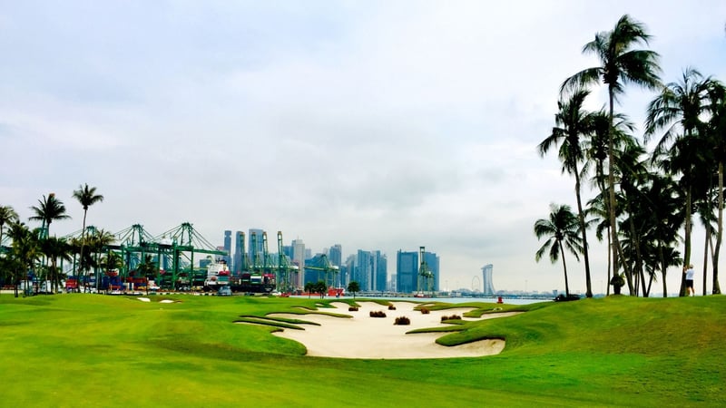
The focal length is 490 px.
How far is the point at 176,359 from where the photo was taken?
59.3 ft

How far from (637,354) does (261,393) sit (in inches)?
617

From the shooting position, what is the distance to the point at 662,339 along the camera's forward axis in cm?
2089

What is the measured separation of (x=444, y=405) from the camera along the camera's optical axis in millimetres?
11797

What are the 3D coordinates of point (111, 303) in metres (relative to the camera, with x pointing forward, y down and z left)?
(60.94, 12.26, 31.08)

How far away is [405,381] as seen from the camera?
1602 centimetres

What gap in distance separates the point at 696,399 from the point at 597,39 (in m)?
37.5

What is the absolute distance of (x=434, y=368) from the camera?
19.3m

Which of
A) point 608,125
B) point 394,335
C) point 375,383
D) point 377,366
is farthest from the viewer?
point 608,125

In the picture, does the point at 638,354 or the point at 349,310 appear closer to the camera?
the point at 638,354

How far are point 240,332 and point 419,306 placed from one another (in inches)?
1965

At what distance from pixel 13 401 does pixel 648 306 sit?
28.9 metres

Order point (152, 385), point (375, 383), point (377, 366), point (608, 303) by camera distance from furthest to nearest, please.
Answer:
point (608, 303) → point (377, 366) → point (375, 383) → point (152, 385)

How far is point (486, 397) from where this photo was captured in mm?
13406

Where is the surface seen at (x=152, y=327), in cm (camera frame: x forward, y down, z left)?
(2930, 735, 1252)

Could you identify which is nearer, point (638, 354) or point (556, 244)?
point (638, 354)

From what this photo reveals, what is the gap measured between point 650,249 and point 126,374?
8305 centimetres

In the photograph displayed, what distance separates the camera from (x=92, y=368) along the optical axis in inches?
576

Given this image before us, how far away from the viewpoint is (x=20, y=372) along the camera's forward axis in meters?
13.9

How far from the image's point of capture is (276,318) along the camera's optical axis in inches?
1650

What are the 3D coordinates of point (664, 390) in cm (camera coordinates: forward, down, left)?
(1505, 569, -920)

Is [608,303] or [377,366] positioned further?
[608,303]

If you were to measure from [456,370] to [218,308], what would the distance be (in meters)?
44.6
